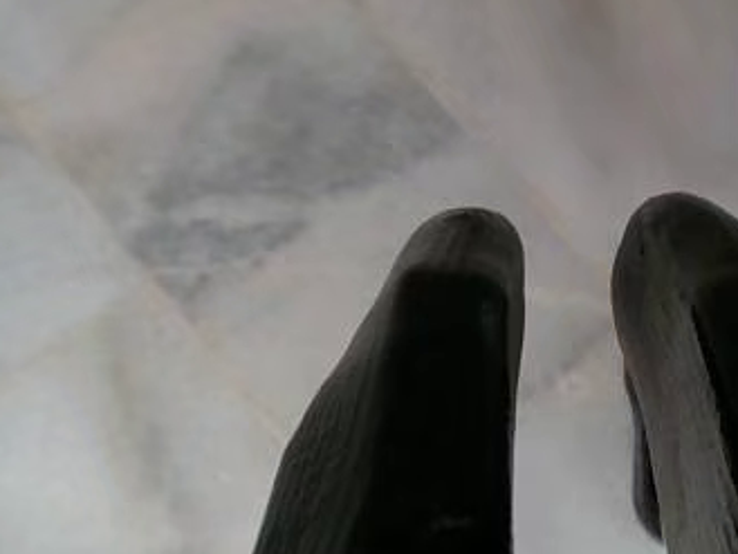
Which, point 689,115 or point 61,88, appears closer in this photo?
point 689,115

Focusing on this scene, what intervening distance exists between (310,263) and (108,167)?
0.18 m

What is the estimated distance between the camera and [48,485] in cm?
76.5

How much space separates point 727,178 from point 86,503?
540mm

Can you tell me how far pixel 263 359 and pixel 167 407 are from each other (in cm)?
8.3

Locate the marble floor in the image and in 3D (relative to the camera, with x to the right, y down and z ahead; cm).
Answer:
[234,45], at (-10.3, -17.9, 72.3)

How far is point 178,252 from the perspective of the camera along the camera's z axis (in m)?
0.73

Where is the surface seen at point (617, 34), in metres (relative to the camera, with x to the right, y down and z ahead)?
(0.183, -0.178, 0.649)

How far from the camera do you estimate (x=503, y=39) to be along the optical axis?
2.199 feet

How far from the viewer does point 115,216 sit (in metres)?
0.75

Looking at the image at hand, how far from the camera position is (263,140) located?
28.18 inches

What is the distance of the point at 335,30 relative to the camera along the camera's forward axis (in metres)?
0.70

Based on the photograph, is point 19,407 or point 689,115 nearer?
point 689,115

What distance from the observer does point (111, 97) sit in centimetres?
75.0

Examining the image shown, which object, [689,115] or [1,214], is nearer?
[689,115]

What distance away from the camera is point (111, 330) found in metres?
0.75

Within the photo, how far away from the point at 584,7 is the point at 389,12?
0.487 feet

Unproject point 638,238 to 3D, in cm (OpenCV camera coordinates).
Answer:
(2.9, -0.4, 9.8)
